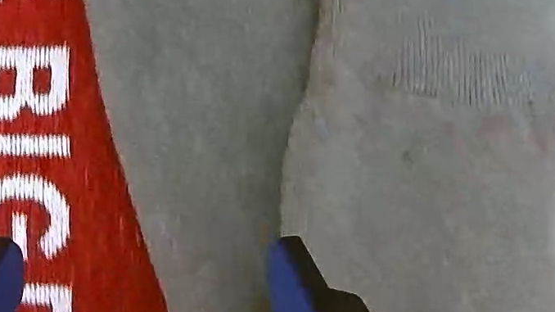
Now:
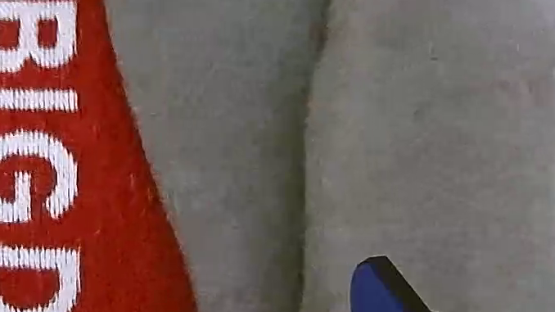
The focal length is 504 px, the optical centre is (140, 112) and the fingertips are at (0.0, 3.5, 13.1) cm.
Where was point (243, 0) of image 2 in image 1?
[227, 42]
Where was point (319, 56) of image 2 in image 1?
[302, 96]
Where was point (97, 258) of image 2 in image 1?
[87, 294]
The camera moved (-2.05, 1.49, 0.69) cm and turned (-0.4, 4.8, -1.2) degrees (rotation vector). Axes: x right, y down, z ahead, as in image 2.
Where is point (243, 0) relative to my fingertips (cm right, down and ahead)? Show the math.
In image 1: (227, 42)
Lens distortion: small
With the camera's turn undone = (227, 42) rotated by (0.4, -4.8, 1.2) degrees = (186, 41)
Disparity in x = 186 − 243 = -57 px
Pixels from centre = 186 − 140 = 46 px
Depth = (focal length × move right − pixels from centre × move ahead) ÷ disparity = (504 × (-2.05) − 46 × 0.69) ÷ (-57) = (-1033.2 − 31.74) ÷ (-57) = -1064.94 ÷ (-57) = 18.7 cm
Right of the camera ≈ 3.9 cm
Down from the camera ≈ -4.3 cm
From the fingertips = (right, down, depth) − fingertips = (3.9, -4.3, 18.7) − (0.0, 3.5, 13.1) = (3.9, -7.8, 5.6) cm
Would closing now pinch that exact spot? no
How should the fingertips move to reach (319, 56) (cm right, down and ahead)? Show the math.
In image 1: (302, 96)
Lens distortion: small
With the camera's turn undone = (302, 96) rotated by (0.4, -4.8, 1.2) degrees = (257, 96)
Disparity in x = 257 − 319 = -62 px
Pixels from centre = 257 − 140 = 117 px
Depth = (focal length × move right − pixels from centre × move ahead) ÷ disparity = (504 × (-2.05) − 117 × 0.69) ÷ (-62) = (-1033.2 − 80.73) ÷ (-62) = -1113.93 ÷ (-62) = 18.0 cm
Right of the camera ≈ 6.7 cm
Down from the camera ≈ -2.1 cm
From the fingertips = (right, down, depth) − fingertips = (6.7, -2.1, 18.0) − (0.0, 3.5, 13.1) = (6.7, -5.6, 4.9) cm
Would closing now pinch that exact spot? no
